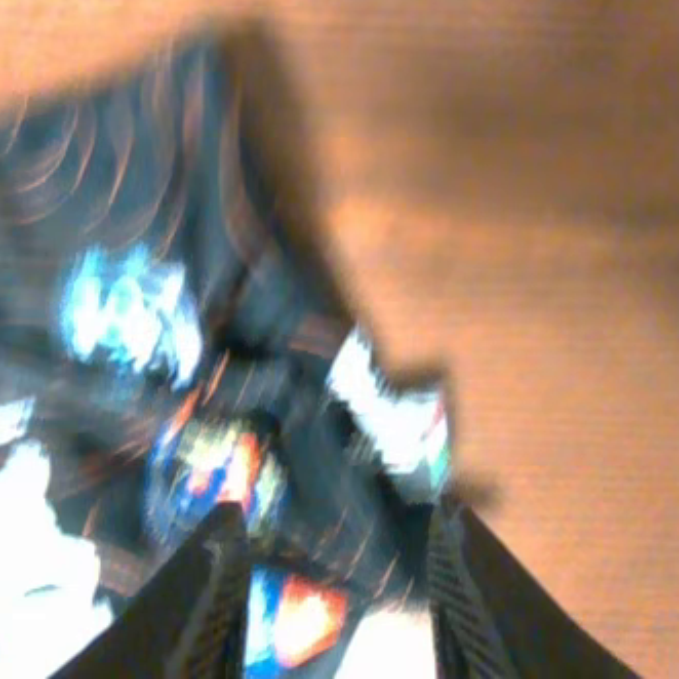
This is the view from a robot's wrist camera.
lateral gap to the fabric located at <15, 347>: left 4.2 in
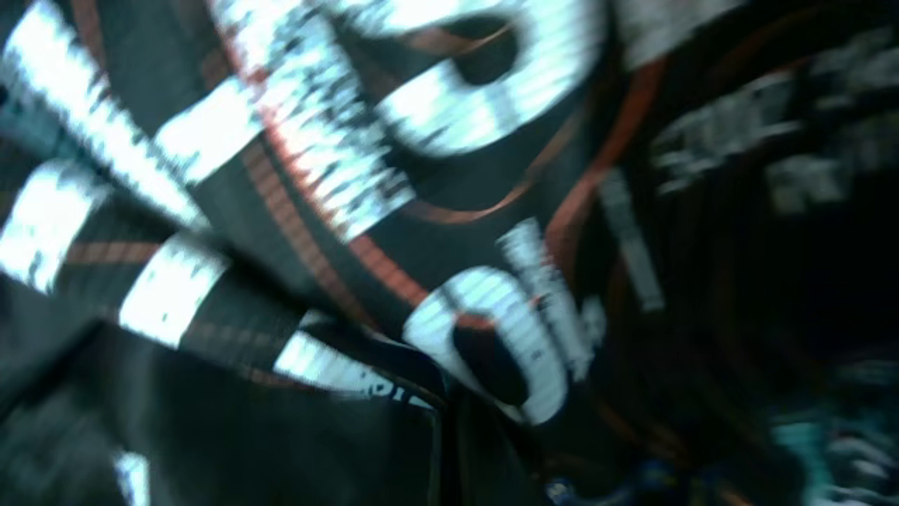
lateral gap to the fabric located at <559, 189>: right 0.9 in
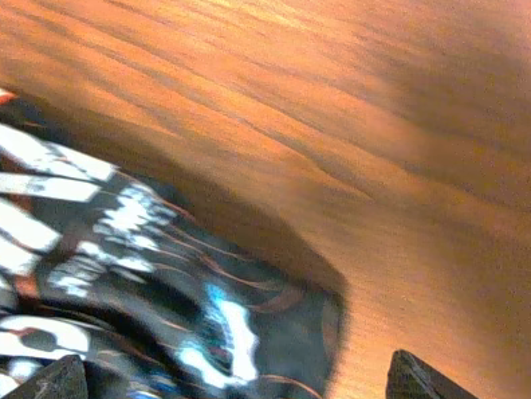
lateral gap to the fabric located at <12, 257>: left 3.8 in
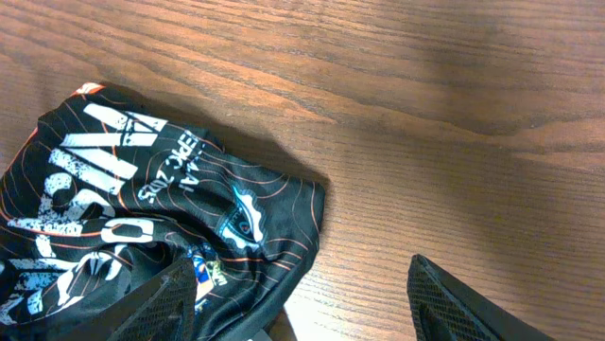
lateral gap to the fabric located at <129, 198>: left 4.7 in
